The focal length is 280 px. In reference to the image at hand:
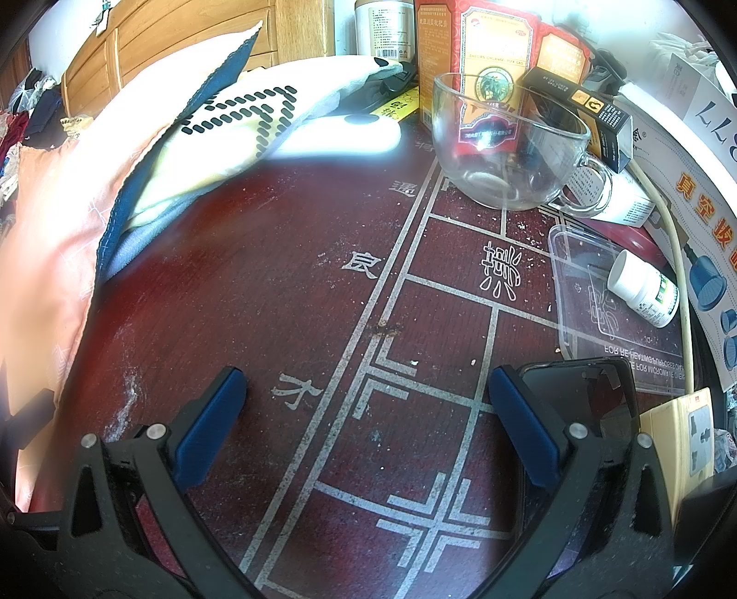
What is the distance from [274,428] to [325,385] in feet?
0.094

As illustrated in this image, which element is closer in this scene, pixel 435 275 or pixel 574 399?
pixel 574 399

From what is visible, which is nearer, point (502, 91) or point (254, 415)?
point (254, 415)

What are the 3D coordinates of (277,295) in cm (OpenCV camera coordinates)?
(-4.5, -0.2, 14.0)

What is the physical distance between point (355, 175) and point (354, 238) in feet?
0.222

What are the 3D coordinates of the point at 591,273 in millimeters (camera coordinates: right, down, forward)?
(150, -18, 147)

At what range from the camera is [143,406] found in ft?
0.342

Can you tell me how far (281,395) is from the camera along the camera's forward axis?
11.3 centimetres

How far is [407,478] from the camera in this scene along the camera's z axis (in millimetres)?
94

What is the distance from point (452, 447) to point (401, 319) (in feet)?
0.205

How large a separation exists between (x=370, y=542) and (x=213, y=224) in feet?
0.667

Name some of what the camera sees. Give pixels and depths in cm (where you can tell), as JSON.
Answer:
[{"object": "white pill bottle", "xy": [644, 295]}, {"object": "glass mug", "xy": [506, 143]}, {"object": "clear plastic lid", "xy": [593, 304]}, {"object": "pillow", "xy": [46, 258]}, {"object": "phone", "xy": [584, 392], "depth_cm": 9.9}]

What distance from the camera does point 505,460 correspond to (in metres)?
0.095

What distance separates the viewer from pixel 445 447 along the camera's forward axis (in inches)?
3.93

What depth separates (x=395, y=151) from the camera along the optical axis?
0.216m

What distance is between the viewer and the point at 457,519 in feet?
0.277

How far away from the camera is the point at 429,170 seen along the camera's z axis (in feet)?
0.660

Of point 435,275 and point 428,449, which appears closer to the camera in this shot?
point 428,449
